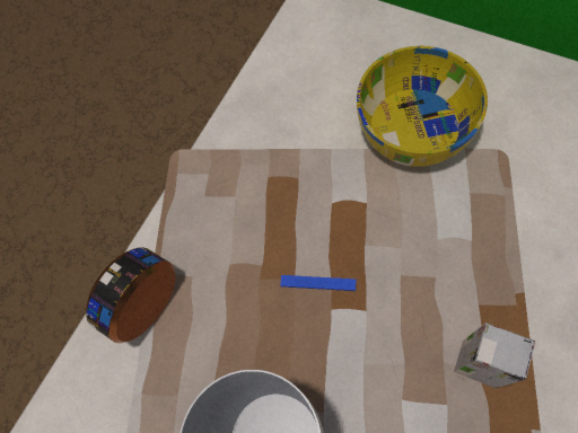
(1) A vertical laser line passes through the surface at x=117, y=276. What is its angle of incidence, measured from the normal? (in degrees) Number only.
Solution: 8
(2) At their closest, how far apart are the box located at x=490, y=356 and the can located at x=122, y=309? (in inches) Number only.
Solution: 10.6
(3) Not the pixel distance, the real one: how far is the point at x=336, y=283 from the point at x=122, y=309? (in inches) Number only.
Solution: 7.8
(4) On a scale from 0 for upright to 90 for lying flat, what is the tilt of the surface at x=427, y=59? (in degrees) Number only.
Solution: 6
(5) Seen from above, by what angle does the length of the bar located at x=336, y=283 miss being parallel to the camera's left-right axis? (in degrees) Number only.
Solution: 5
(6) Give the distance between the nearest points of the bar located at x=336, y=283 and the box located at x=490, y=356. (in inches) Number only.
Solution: 4.2
